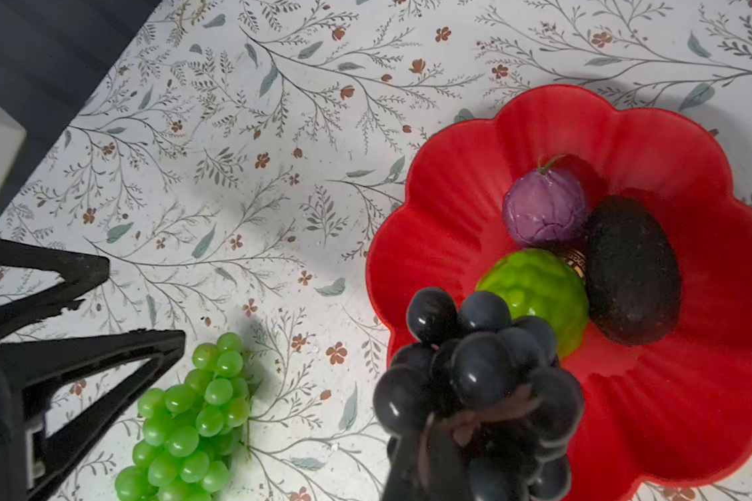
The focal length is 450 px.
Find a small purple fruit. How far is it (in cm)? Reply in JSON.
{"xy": [547, 207], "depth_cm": 29.6}
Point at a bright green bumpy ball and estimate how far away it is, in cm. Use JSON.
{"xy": [534, 280], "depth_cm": 26.6}
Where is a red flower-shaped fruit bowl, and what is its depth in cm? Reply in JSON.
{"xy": [676, 396], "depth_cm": 26.9}
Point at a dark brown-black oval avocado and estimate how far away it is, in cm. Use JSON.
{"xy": [632, 266], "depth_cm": 26.8}
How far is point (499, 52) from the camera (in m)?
0.41
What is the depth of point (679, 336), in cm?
28.5
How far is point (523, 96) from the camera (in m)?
0.33
